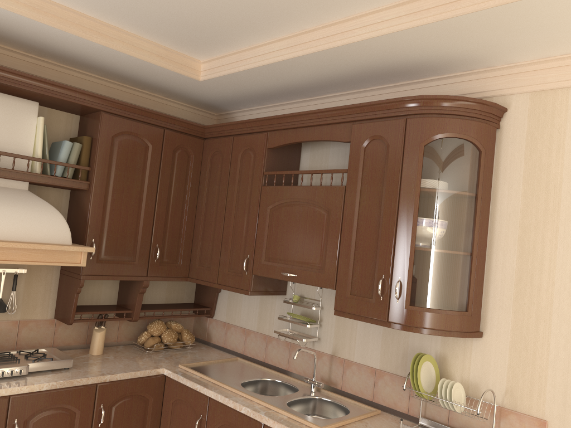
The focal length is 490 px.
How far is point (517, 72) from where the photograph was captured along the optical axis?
7.13 feet

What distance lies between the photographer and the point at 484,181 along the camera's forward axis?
2154 millimetres

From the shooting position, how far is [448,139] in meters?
2.14

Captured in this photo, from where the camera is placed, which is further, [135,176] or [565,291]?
[135,176]

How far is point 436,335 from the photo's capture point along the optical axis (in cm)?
232

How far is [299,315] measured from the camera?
2727 mm

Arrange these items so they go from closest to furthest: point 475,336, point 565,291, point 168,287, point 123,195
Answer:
point 565,291 → point 475,336 → point 123,195 → point 168,287

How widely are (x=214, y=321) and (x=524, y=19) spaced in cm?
260

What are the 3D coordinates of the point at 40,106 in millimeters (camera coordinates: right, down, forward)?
(-1399, -613, 2822)

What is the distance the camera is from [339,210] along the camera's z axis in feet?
7.94

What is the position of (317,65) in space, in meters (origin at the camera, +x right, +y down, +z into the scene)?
(0.16, -0.74, 2.45)

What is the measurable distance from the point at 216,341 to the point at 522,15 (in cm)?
266

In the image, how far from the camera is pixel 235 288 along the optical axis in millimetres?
2892

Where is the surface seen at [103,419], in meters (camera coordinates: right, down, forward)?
(-0.92, 1.04, 2.50)

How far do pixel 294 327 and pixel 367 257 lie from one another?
2.87 feet

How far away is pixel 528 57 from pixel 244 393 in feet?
6.59

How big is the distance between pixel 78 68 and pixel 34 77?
46cm

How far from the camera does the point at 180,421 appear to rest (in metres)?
2.64

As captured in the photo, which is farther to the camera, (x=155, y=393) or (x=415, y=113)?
(x=155, y=393)

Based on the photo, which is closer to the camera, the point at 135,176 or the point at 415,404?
the point at 415,404

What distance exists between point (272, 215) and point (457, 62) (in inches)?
47.7

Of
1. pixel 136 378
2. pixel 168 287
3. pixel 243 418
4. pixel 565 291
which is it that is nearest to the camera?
pixel 565 291

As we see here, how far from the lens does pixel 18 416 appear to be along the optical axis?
224 centimetres
